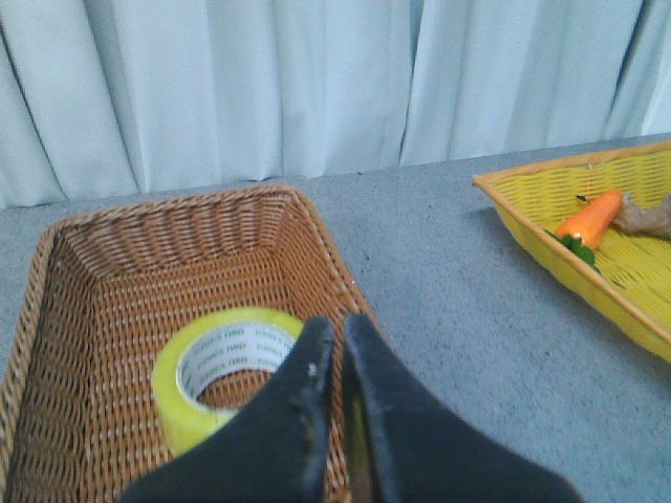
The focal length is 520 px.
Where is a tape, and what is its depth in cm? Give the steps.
Position in the image: (222, 343)
Edges: (161, 422), (264, 309)
Apparent size = √((264 - 161)² + (422 - 309)²) = 153 px
Real size ≈ 10.4 cm
Depth = focal length × real size / apparent size = 520 × 10.4 / 153 = 35.3 cm
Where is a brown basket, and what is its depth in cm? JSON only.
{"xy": [120, 277], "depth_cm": 49.2}
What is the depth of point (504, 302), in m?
0.496
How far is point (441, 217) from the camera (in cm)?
61.9
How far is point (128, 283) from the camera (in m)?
0.484
